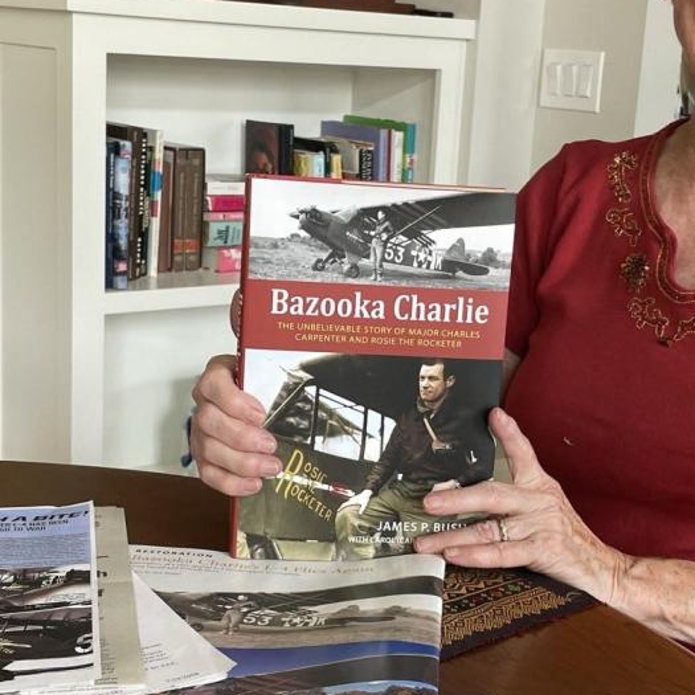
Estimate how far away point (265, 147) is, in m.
2.89
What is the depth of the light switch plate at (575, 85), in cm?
278.5
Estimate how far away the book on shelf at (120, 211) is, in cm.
258.6
